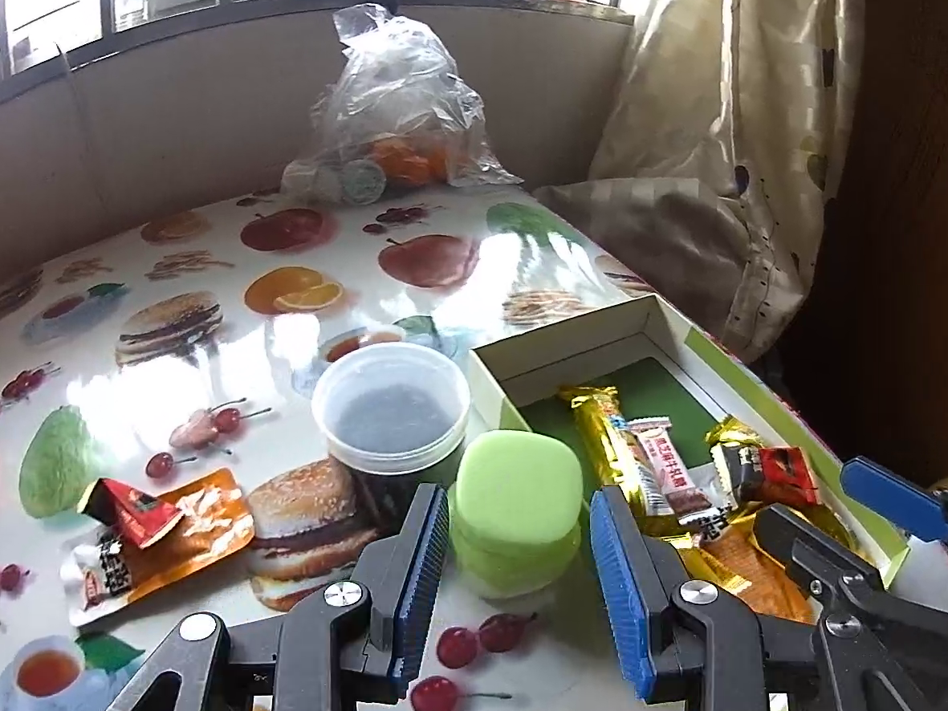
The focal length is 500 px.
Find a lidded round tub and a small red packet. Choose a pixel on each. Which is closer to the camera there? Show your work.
Lidded round tub: pixel (391, 410), depth: about 20.6 cm
Small red packet: pixel (134, 510), depth: about 18.0 cm
Depths: 18.0 < 20.6
Answer: small red packet
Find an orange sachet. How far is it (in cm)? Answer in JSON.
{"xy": [190, 534], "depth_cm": 19.8}
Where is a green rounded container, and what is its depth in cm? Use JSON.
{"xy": [519, 510], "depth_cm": 17.7}
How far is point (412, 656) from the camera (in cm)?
7.3
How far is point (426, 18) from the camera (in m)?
0.484
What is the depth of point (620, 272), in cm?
41.8
